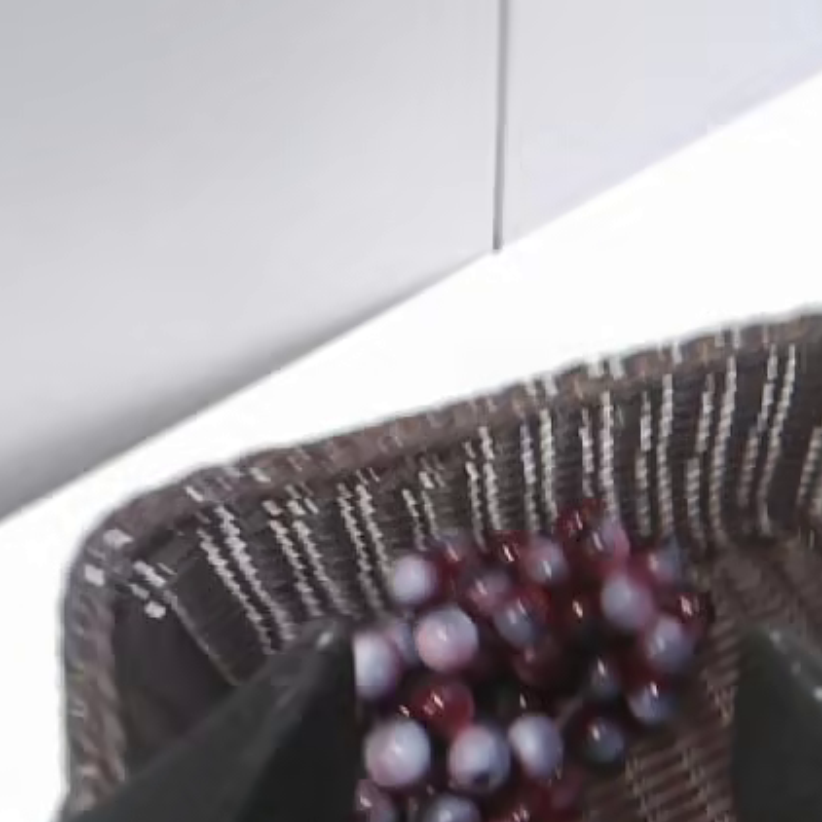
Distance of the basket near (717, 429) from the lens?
Approx. 36.4 cm.
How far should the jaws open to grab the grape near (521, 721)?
Approx. 1.6 cm.
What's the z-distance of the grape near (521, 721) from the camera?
Approx. 34.0 cm.
